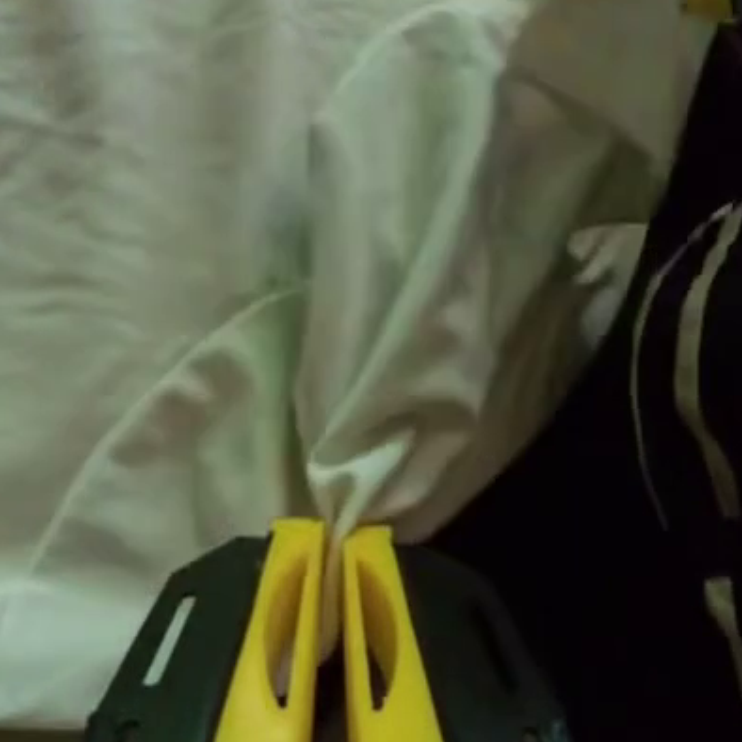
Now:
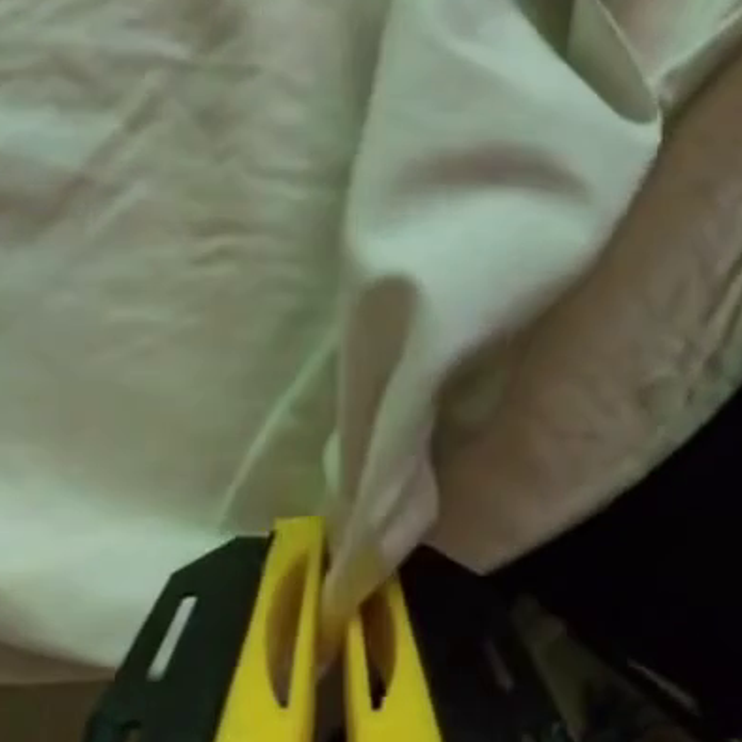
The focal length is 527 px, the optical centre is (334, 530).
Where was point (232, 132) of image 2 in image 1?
[75, 196]
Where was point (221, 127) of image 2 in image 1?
[66, 190]
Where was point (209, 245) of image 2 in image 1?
[41, 297]
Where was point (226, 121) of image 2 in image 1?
[72, 185]
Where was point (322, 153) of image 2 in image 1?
[155, 219]
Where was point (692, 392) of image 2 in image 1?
[492, 443]
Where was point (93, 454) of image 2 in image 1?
out of view
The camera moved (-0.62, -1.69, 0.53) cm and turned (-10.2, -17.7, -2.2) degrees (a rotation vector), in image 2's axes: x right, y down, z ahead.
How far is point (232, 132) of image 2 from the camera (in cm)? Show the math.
In image 1: (75, 196)
Lens distortion: too large to triangulate
Estimated depth ≈ 13.0 cm
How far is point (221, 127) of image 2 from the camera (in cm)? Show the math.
In image 1: (66, 190)
Lens distortion: too large to triangulate
Estimated depth ≈ 12.9 cm
